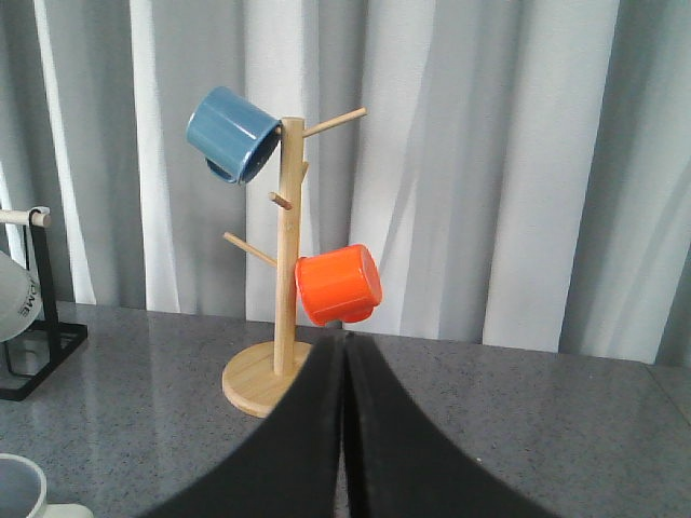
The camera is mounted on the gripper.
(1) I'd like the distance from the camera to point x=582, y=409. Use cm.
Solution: 58 cm
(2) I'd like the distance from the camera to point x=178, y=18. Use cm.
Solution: 61 cm
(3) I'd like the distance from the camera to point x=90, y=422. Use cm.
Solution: 52 cm
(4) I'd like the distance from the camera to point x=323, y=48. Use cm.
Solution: 61 cm
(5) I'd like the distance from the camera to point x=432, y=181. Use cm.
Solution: 62 cm
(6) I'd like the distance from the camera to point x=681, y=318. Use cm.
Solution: 68 cm
